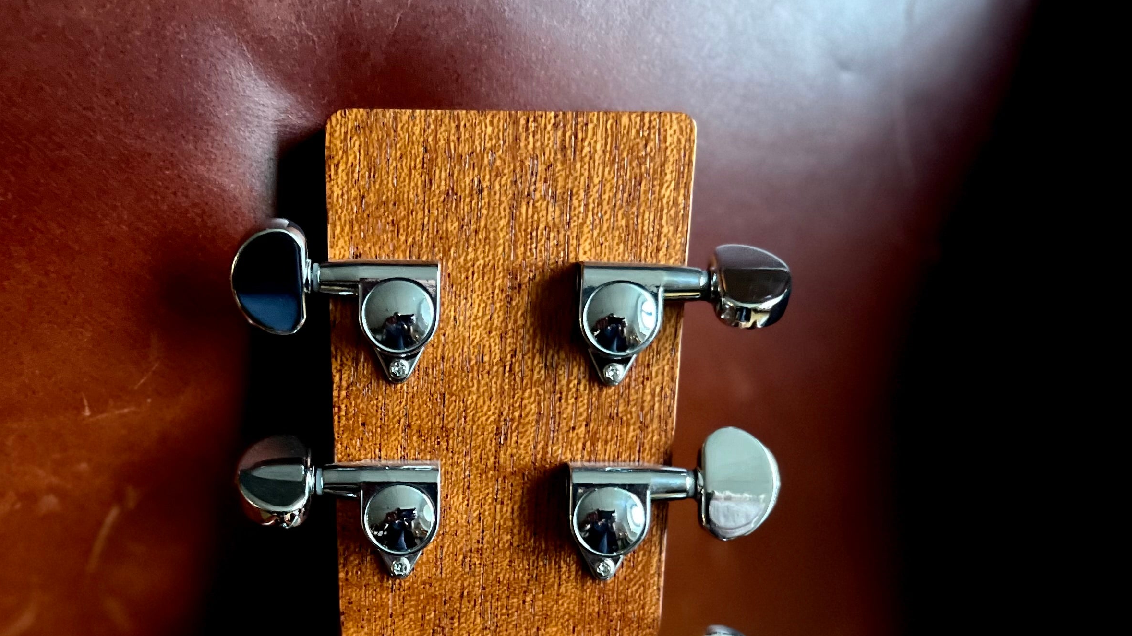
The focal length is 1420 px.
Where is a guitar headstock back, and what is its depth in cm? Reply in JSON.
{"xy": [501, 446], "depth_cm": 30.4}
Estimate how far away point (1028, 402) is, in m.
0.367
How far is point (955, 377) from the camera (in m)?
0.366
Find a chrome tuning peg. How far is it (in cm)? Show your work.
Location: (650, 288)
Endpoints: (578, 324), (788, 272)
Apparent size = sqrt((788 - 578)^2 + (324 - 272)^2) = 216 px
Actual size ≈ 4.4 cm
Distance from the camera = focal length * actual size / apparent size = 1420 * 4.4 / 216 = 28.9 cm
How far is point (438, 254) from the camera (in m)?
0.298
